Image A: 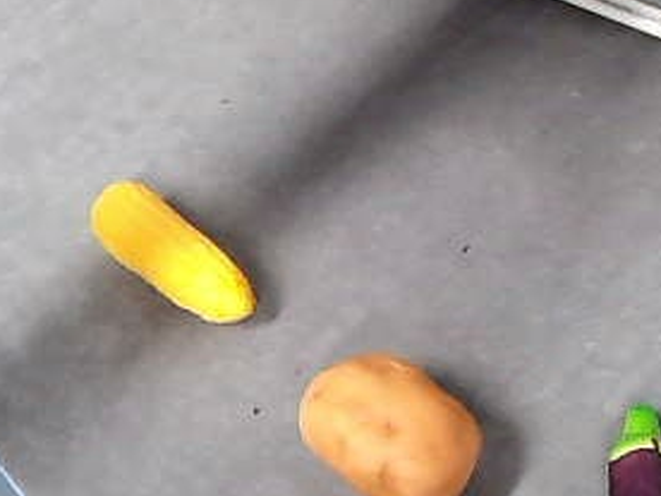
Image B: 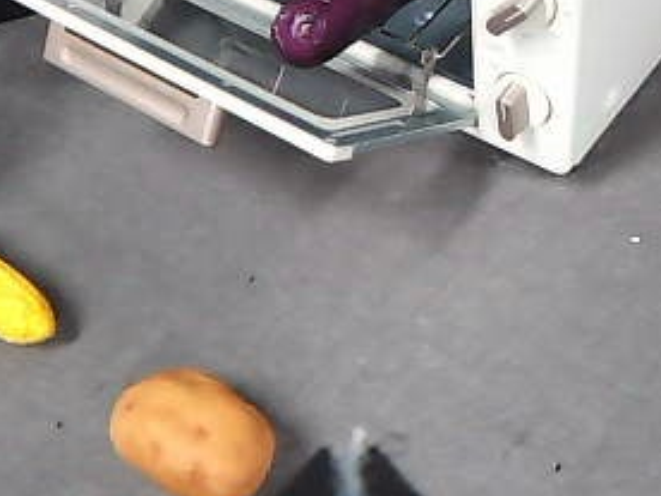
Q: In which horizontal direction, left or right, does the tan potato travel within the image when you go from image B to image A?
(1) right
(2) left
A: (1)
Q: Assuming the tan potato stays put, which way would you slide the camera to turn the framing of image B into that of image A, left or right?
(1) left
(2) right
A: (1)
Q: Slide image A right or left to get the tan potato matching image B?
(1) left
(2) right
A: (1)
